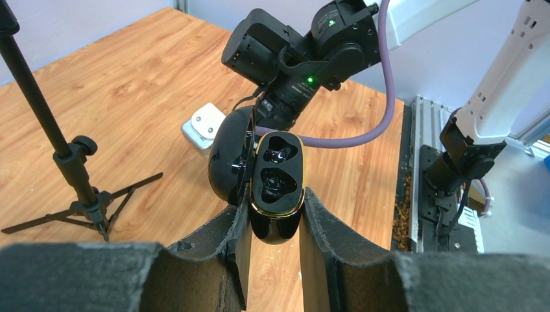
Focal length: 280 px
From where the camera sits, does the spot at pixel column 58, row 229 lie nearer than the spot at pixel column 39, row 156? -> Yes.
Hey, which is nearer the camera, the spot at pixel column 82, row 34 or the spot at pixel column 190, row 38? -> Closer: the spot at pixel column 82, row 34
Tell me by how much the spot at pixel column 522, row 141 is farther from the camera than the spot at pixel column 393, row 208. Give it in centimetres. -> 22.6 centimetres behind.
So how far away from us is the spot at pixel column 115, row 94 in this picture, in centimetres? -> Roughly 52.2 centimetres from the viewpoint.
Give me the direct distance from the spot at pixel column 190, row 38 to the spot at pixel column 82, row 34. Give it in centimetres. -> Roughly 22.8 centimetres in a straight line.
